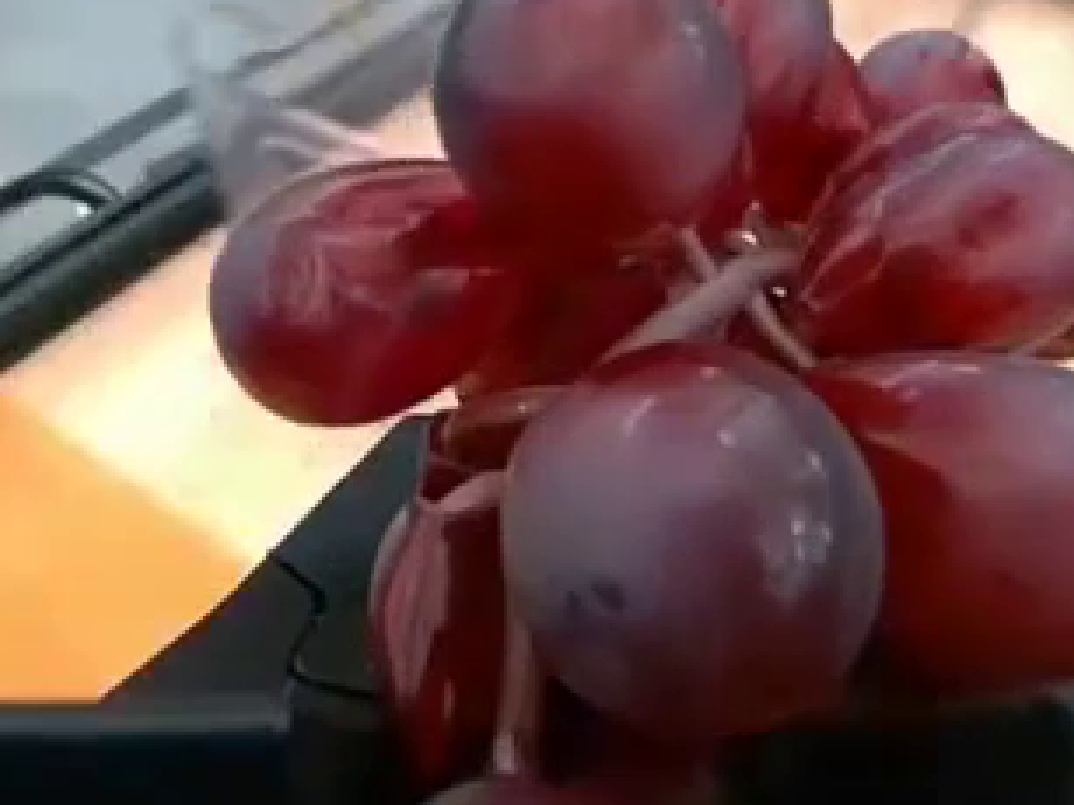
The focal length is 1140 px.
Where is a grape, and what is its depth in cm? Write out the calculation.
Pixel: (729, 383)
Edges: (692, 348), (692, 740)
Apparent span = 740 - 348 = 392 px
Physical span ~ 2.2 cm
Distance = focal length * physical span / apparent span = 1140 * 2.2 / 392 = 6.4 cm
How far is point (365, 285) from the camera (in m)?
0.082
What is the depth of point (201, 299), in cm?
36.3
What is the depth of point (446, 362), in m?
0.084
